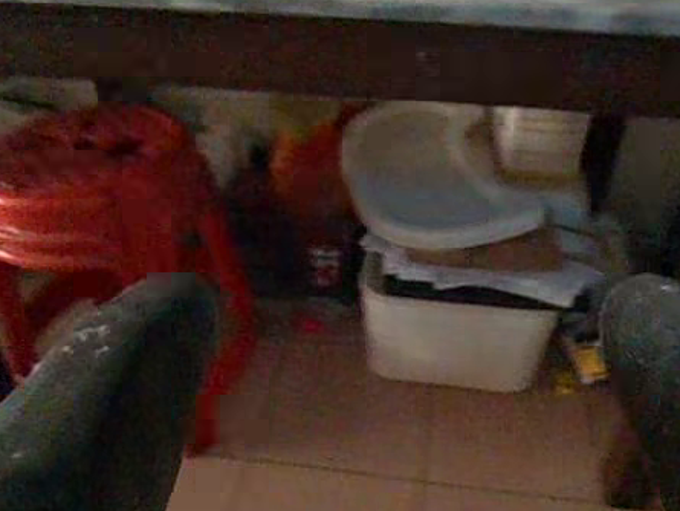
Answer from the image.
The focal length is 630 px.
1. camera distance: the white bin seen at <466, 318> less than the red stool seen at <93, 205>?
No
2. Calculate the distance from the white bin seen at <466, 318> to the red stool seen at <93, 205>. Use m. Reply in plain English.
The red stool seen at <93, 205> lies at a distance from the white bin seen at <466, 318> of about 0.524 m.
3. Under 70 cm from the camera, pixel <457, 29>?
Yes
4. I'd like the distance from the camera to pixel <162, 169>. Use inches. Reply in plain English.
The range from the camera to pixel <162, 169> is 30.8 in.
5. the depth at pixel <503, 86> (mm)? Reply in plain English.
Relative to the camera, pixel <503, 86> sits at a depth of 521 mm.
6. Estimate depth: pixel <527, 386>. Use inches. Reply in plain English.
The camera sees pixel <527, 386> at a depth of 39.7 in.
